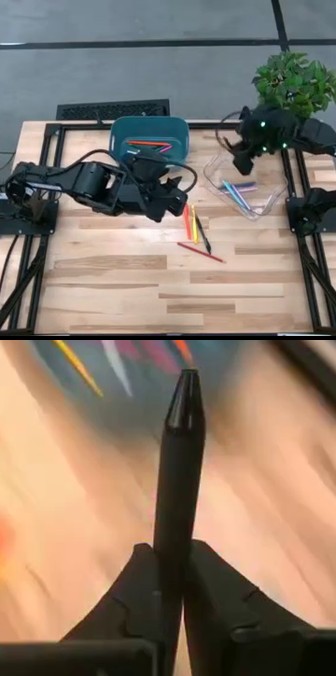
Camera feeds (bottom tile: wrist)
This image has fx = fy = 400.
Depth comparison between point x=109, y=438 and point x=217, y=624: which is farther? Tell me briefly. I think point x=109, y=438.
Depth comparison between point x=329, y=529 and point x=263, y=608: which is farther? Tell me briefly. I think point x=329, y=529.
Depth comparison between point x=22, y=601 and point x=206, y=567: which is farther? Tell me briefly. I think point x=22, y=601.
Depth estimate for the black pen at x=178, y=452, please. Tell me briefly. The depth is 0.088 m.
Estimate how far the black pen at x=178, y=452 lies from point x=217, y=624 in the physical scene. Tell me briefly. I get 0.037 m.
